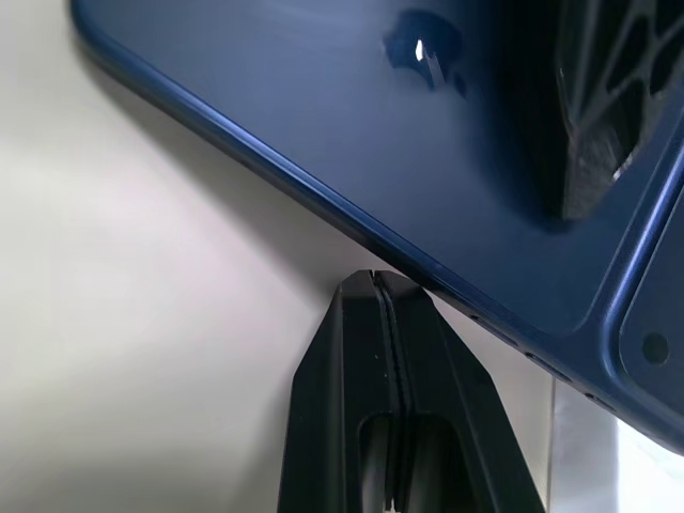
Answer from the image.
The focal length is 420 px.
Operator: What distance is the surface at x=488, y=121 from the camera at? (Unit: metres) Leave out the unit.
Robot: 0.083
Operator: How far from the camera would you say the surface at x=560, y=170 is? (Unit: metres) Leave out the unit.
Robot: 0.079
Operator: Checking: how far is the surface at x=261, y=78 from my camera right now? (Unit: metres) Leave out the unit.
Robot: 0.073
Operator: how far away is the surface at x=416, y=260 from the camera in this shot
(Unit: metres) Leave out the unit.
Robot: 0.077
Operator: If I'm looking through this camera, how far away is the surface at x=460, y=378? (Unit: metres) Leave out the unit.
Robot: 0.063
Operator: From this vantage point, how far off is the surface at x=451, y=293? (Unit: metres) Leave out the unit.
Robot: 0.081
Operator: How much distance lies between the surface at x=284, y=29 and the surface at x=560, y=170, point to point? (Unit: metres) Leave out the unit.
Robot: 0.057
